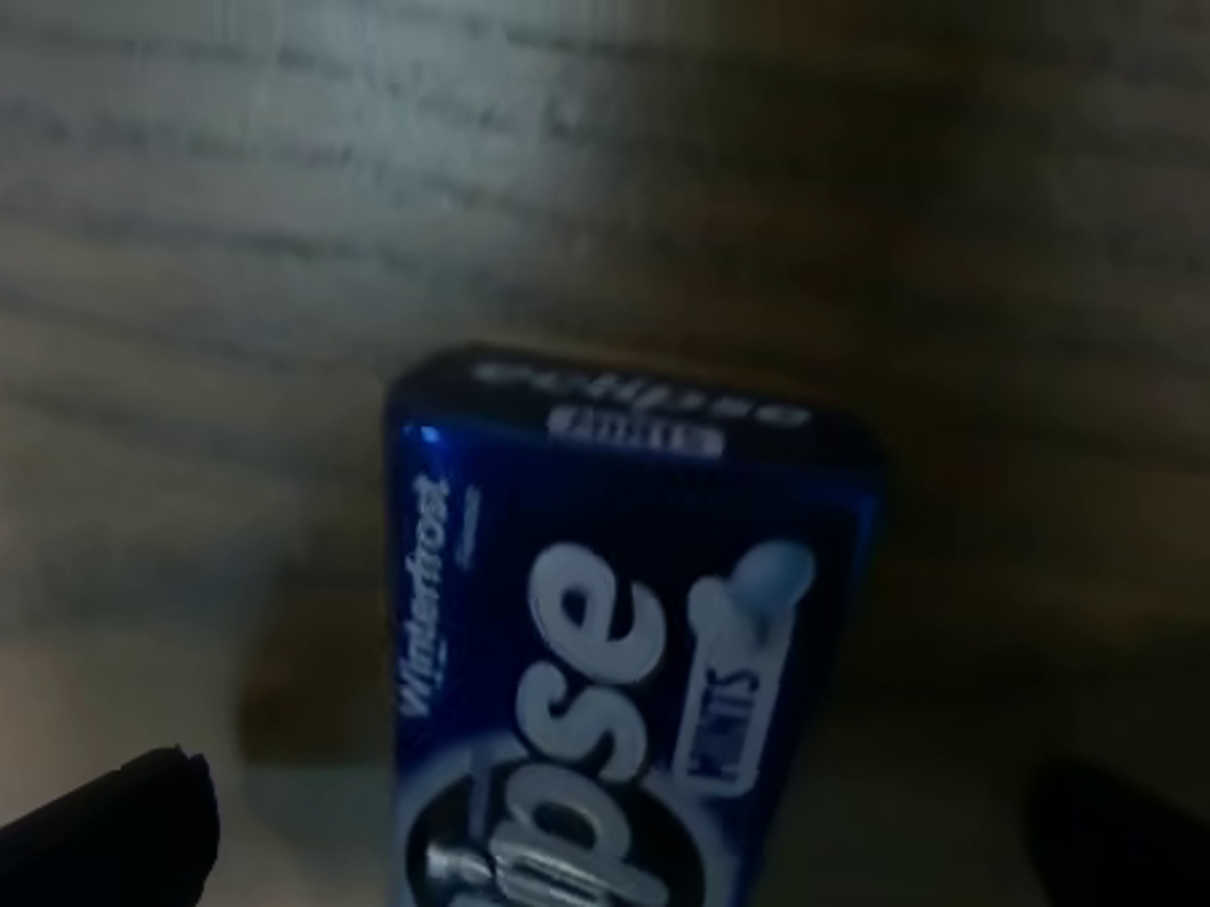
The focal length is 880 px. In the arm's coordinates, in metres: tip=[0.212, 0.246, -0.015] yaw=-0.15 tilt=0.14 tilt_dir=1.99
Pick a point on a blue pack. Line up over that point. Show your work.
Blue pack: pixel (594, 666)
Going straight down, the gripper lands at: (633, 758)
Gap right in the image: about -0.002 m
Gap up in the image: about 0.022 m
Image right, in the arm's axes = (cos(yaw), sin(yaw)) = (cos(-0.15), sin(-0.15)) = (0.989, -0.149)
Image up, in the arm's axes = (-sin(yaw), cos(yaw)) = (0.149, 0.989)
Move = gap right * image right + gap up * image up = -0.002 * (0.989, -0.149) + 0.022 * (0.149, 0.989) = (0.001, 0.022) m
Goal = tip + move = (0.212, 0.246) + (0.001, 0.022) = (0.213, 0.268) m
Length of the move = sqrt(0.001^2 + 0.022^2) = 0.022 m
Lined up already (within 0.02 m)? 0.022 >= 0.02, so no
